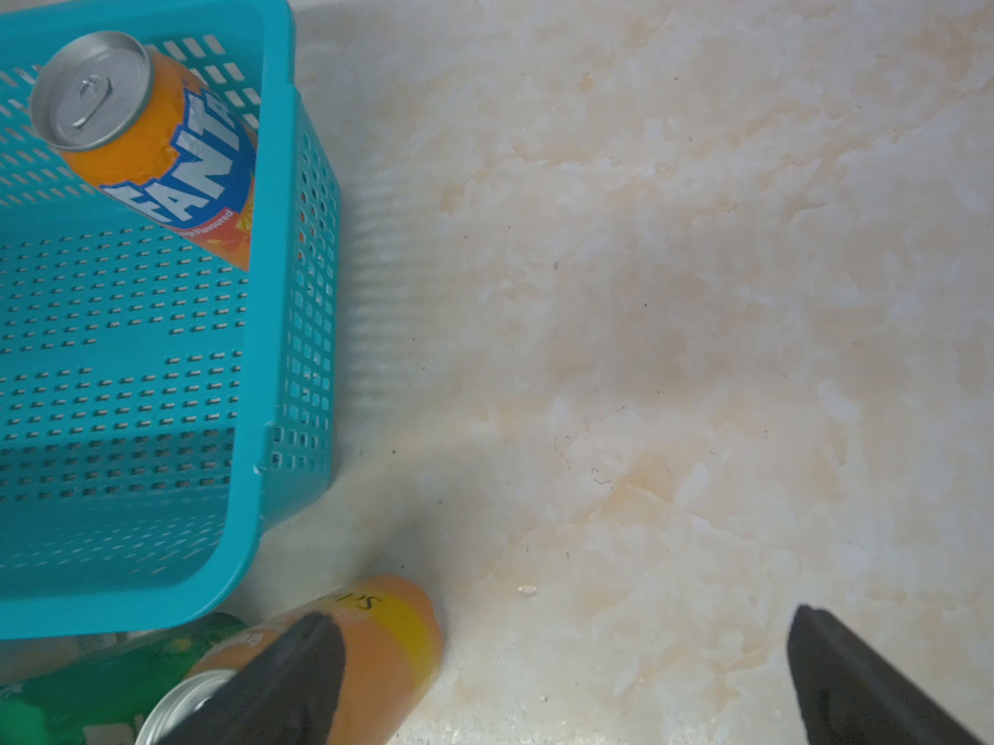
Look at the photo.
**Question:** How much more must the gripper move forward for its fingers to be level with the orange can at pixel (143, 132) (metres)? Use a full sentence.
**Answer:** Along where the gripper points, the separation between its tips and the orange can at pixel (143, 132) is 0.148 metres.

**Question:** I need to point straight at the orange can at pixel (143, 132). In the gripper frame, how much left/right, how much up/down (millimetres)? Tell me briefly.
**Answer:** Move 177 millimetres to the left and 75 millimetres up.

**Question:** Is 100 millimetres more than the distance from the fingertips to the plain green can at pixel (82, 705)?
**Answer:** Nope.

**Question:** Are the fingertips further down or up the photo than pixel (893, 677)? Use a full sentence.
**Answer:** The fingertips are further up in the photo.

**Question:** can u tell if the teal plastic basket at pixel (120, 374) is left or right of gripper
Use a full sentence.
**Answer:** Compared with the jaws, the teal plastic basket at pixel (120, 374) is off to the left.

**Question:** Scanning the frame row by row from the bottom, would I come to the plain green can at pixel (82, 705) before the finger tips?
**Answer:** Yep.

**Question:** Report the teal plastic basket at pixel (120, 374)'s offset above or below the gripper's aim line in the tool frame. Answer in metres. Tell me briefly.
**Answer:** Shift 0.059 metres down.

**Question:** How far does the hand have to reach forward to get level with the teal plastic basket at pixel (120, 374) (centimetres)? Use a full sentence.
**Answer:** For the fingertips to be even with the teal plastic basket at pixel (120, 374), the arm must advance 19.6 centimetres.

